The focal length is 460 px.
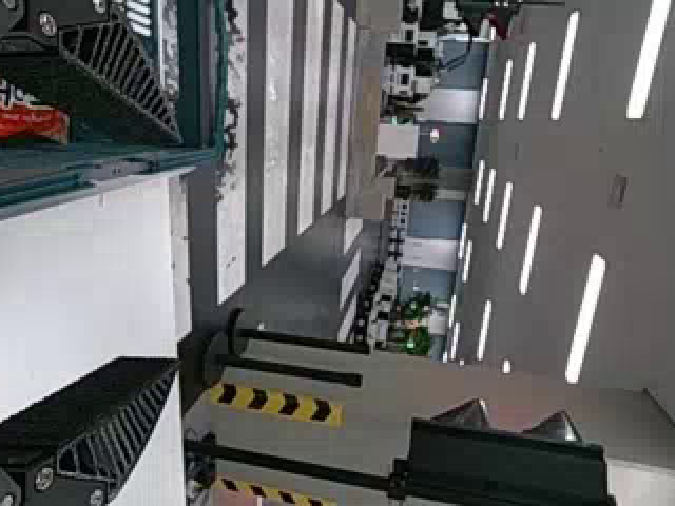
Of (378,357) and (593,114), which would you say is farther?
(593,114)

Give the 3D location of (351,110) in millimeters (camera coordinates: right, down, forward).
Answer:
(186, -1939, 6205)

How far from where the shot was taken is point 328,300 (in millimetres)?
6177

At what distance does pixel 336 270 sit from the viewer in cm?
665.5

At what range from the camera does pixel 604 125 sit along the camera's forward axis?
421.0cm

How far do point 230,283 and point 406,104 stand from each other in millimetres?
8085

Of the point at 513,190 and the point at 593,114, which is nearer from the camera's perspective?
the point at 593,114

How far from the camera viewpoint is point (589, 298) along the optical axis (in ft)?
13.186

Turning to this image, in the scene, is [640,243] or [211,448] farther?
[640,243]

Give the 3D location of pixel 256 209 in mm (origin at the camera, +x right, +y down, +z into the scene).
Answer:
(-555, -297, 3133)

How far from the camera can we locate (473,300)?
10.597m

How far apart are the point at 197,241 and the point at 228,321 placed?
0.741m

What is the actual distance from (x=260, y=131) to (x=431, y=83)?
7.365m

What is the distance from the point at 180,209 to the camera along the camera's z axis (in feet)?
6.990

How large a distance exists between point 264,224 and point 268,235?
155mm

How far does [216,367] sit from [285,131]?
1.858 m

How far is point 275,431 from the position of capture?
2662 millimetres

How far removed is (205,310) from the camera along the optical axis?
253.9cm

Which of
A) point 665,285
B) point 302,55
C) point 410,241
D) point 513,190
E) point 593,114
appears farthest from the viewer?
point 410,241

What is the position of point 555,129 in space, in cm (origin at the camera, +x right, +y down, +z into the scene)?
(278.5, -157.9, 579.9)

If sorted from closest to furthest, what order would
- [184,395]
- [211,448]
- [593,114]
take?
[211,448] < [184,395] < [593,114]

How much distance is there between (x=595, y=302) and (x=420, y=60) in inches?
262.97

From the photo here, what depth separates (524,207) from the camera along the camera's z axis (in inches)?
276.18
